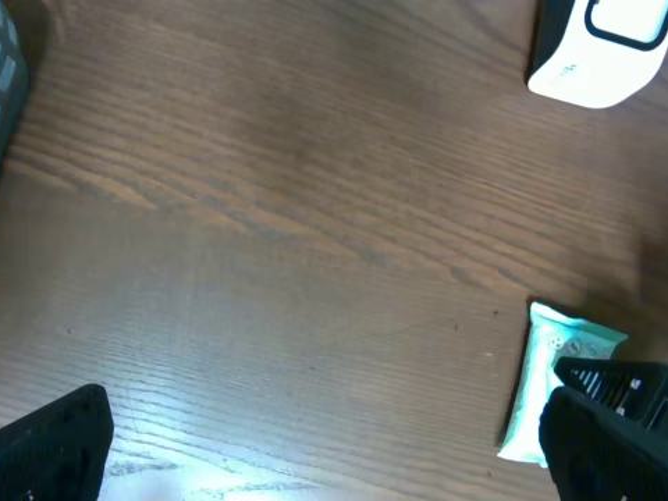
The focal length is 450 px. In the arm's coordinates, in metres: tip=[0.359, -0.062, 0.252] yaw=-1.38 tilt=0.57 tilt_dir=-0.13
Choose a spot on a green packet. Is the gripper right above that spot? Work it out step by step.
Green packet: at (565, 336)
Spot straight below the gripper: (254, 321)
Gap right in the image ≈ 0.268 m
Gap up in the image ≈ -0.014 m
Image right, in the arm's axes = (cos(yaw), sin(yaw)) = (cos(-1.38), sin(-1.38)) = (0.190, -0.982)
Image up, in the arm's axes = (-sin(yaw), cos(yaw)) = (0.982, 0.190)
Move = gap right × image right + gap up × image up = 0.268 × (0.190, -0.982) + (-0.014) × (0.982, 0.190) = (0.037, -0.266) m
Goal = tip + move = (0.359, -0.062) + (0.037, -0.266) = (0.396, -0.328) m
Distance to move = √(0.037² + (-0.266)²) = 0.269 m
Lined up (within 0.02 m)? 0.269 ≥ 0.02, so no
